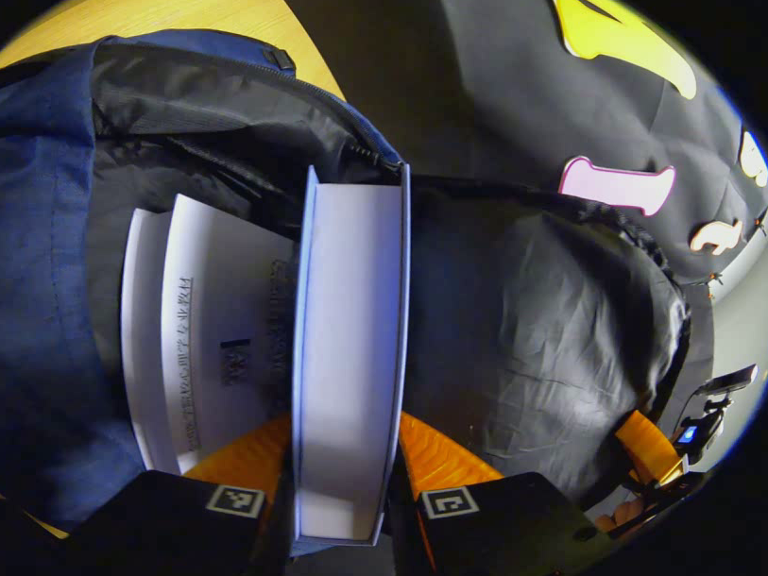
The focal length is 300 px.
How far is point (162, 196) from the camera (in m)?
0.121
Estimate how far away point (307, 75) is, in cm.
27.7
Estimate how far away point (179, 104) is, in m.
0.090
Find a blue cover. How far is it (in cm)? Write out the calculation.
Position in the image: (349, 323)
Opposite edges: (293, 359), (403, 363)
Span in pixels = √((403 - 293)² + (363 - 359)²) = 110 px
Actual span ≈ 3.3 cm
Distance = focal length × actual span / span in pixels = 300 × 3.3 / 110 = 9.0 cm
